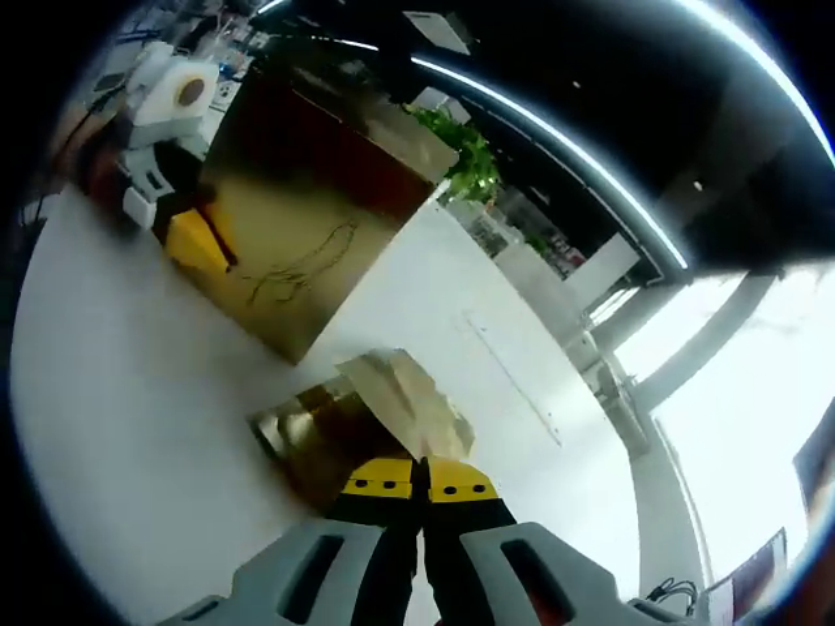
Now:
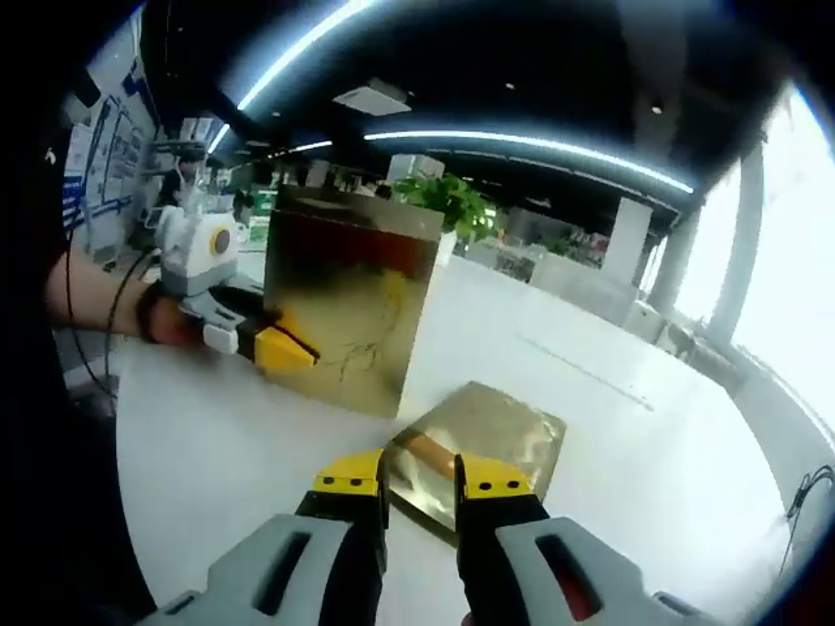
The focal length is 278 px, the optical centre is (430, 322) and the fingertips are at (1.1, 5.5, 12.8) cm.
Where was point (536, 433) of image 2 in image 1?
[450, 429]
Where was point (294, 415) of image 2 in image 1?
[192, 323]
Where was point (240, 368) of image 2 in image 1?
[154, 250]
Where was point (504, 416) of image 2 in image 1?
[427, 403]
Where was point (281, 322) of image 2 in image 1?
[209, 207]
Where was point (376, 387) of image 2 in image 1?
[288, 326]
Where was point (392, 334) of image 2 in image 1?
[329, 270]
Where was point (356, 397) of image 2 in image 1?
[265, 326]
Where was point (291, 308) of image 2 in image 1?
[227, 192]
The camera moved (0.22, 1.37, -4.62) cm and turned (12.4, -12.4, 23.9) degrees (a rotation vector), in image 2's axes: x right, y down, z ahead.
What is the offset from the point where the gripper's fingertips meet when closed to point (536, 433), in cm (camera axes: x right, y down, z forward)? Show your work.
In image 1: (450, 429)
Lens distortion: too large to triangulate
Estimated depth ~ 23.8 cm
Right of the camera ~ 10.2 cm
Down from the camera ~ 10.7 cm
From the fingertips = (right, down, depth) - fingertips = (10.2, 10.7, 23.8) - (1.1, 5.5, 12.8) = (9.1, 5.2, 11.0) cm
Between the fingers? no
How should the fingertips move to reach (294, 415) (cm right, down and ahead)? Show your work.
In image 1: (192, 323)
Lens distortion: too large to triangulate
Estimated depth ~ 19.4 cm
Right of the camera ~ -10.9 cm
Down from the camera ~ 7.5 cm
From the fingertips = (right, down, depth) - fingertips = (-10.9, 7.5, 19.4) - (1.1, 5.5, 12.8) = (-12.0, 2.0, 6.6) cm
Between the fingers? no
